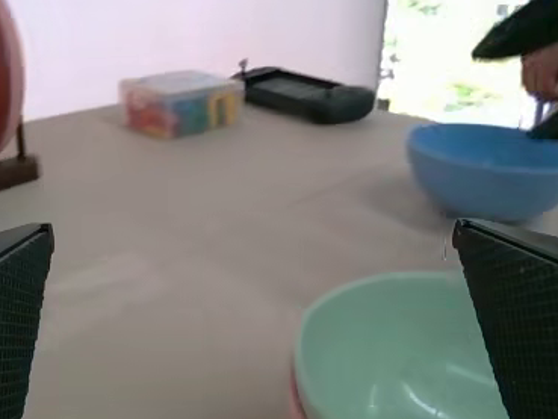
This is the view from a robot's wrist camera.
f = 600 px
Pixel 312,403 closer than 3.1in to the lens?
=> No.
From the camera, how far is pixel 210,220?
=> 480mm.
